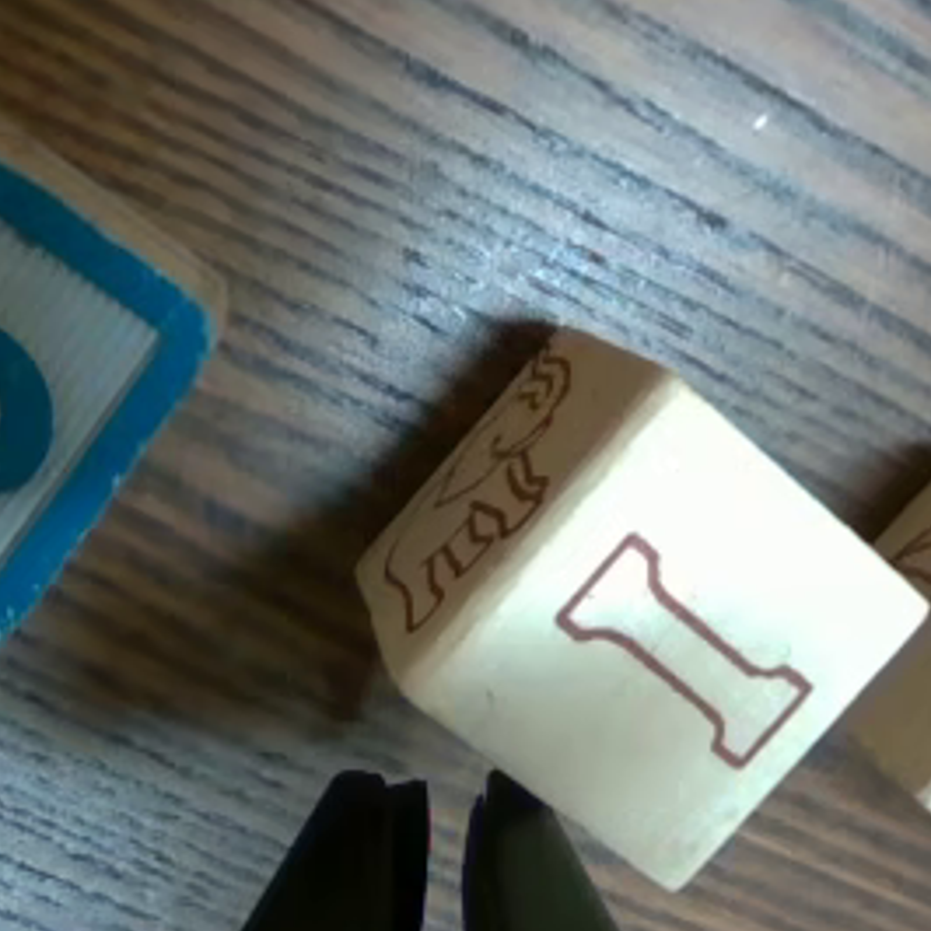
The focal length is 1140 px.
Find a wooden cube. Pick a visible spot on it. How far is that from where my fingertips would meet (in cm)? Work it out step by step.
Where the fingertips would meet: pixel (391, 836), depth ≈ 9.5 cm
Wooden cube: pixel (635, 610), depth ≈ 8.4 cm
Ahead = object depth - fingertip depth = 8.4 - 9.5 = -1.1 cm
Right of the fingertips ≈ 1.8 cm
Down from the fingertips ≈ -2.1 cm
Distance = √(ahead² + right² + down²) = √((-1.1)² + 1.8² + (-2.1)²) = 3.0 cm
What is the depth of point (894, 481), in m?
0.116
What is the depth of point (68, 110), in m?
0.099
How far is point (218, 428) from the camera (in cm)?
10.6
